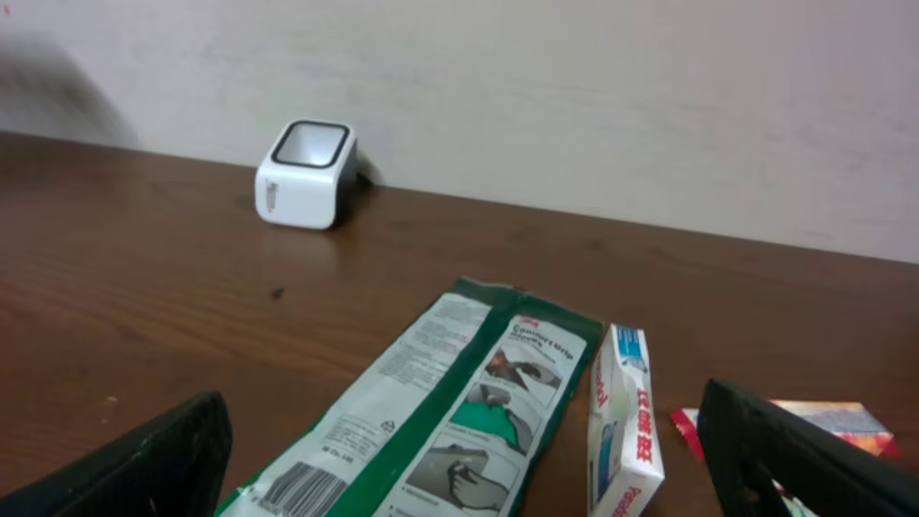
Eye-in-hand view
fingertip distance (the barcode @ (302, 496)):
184 millimetres
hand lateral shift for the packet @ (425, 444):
18 millimetres to the left
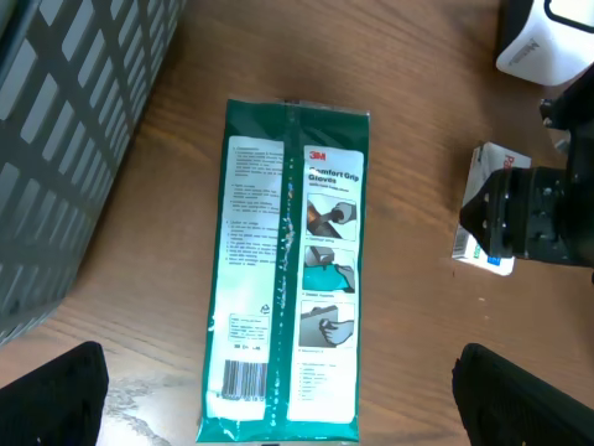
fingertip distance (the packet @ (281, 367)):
255 millimetres
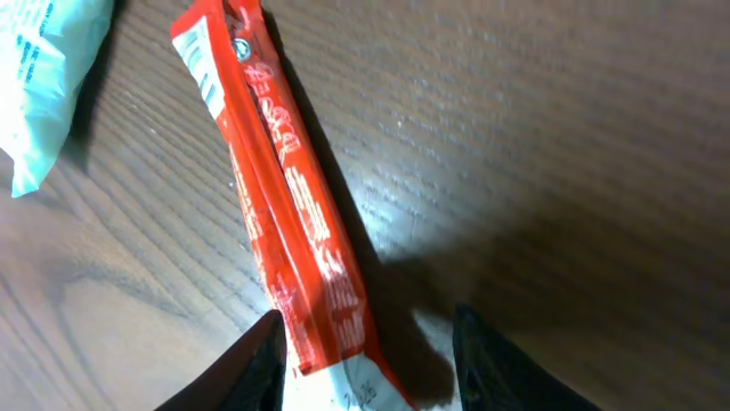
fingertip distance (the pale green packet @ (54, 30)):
149 millimetres
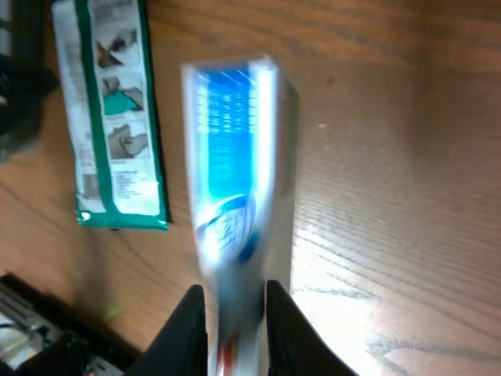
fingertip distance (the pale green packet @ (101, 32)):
339 millimetres
